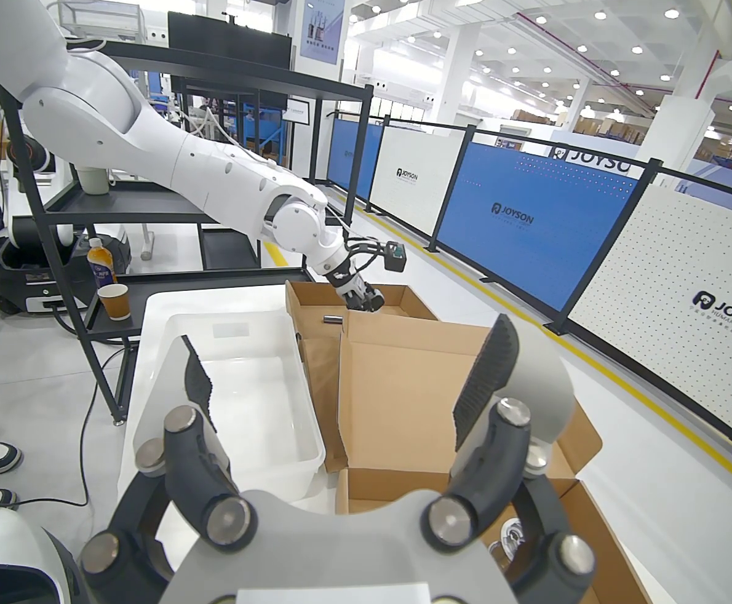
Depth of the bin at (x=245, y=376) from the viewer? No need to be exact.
The depth at the bin at (x=245, y=376) is 0.5 m.
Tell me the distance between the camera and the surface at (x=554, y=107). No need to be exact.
Judging by eye, the surface at (x=554, y=107) is 5.1 m from the camera.
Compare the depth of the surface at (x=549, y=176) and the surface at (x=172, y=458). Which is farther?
Between the surface at (x=549, y=176) and the surface at (x=172, y=458), the more distant from the lens is the surface at (x=549, y=176).
